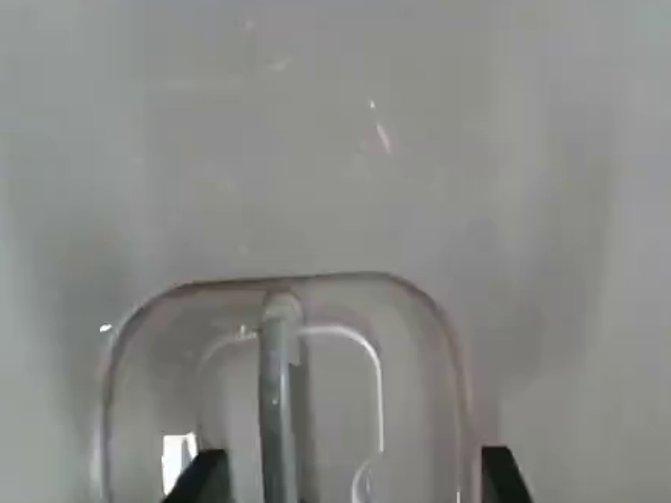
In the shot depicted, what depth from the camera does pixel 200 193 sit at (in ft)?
0.40

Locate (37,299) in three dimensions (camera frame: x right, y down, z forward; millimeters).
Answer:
(-58, 9, 122)

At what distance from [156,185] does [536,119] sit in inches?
3.14

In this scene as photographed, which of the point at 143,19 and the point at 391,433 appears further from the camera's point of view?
the point at 391,433

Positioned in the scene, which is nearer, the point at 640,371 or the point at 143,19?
the point at 143,19

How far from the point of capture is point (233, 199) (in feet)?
0.40

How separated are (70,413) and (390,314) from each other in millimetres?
70

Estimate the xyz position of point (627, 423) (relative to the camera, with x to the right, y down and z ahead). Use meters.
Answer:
(0.075, 0.044, 0.146)

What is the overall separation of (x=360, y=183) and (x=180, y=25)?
45 millimetres

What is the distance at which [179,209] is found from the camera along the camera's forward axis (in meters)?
0.12

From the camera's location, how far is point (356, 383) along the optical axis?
13.6 centimetres

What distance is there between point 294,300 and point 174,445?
42mm

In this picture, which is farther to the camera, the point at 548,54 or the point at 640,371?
the point at 640,371

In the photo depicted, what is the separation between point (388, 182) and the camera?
0.410 feet

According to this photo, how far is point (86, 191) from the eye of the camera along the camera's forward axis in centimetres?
11.9

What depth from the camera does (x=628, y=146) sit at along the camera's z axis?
130 mm

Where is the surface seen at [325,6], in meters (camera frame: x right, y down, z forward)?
(-0.002, -0.048, 0.117)

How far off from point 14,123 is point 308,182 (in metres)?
0.06

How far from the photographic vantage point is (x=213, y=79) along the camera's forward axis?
11.7 centimetres

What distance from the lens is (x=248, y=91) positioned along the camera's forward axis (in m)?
0.12
